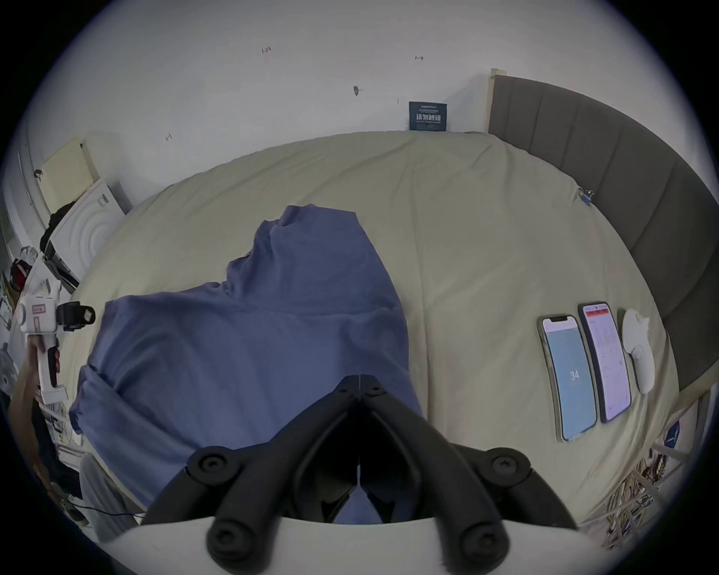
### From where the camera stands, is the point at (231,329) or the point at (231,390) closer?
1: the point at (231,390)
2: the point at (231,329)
1: the point at (231,390)

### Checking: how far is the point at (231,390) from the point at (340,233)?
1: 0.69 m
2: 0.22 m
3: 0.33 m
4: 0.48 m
2: 0.22 m

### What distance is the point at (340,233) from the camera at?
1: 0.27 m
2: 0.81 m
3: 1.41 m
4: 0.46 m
1: 0.27 m

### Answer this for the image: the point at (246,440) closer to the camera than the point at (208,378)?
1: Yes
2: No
1: Yes

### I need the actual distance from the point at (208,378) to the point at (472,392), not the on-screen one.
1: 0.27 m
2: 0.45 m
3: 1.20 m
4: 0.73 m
1: 0.27 m

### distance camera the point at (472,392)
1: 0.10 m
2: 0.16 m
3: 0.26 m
2: 0.16 m

